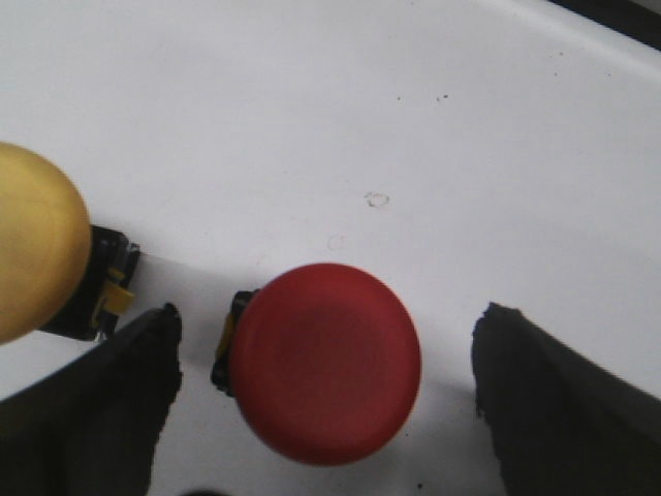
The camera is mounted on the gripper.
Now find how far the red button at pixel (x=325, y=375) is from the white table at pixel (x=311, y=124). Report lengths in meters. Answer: 0.116 metres
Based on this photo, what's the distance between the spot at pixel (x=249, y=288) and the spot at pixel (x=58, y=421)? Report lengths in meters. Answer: 0.105 metres
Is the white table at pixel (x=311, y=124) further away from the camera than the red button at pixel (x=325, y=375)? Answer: yes
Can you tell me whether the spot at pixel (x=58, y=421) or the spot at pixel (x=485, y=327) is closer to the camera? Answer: the spot at pixel (x=58, y=421)
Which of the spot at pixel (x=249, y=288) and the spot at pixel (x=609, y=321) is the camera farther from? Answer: the spot at pixel (x=609, y=321)
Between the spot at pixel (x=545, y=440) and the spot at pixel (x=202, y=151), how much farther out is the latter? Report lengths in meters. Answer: 0.093 metres
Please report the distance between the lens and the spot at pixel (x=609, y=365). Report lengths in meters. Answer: 0.197 metres
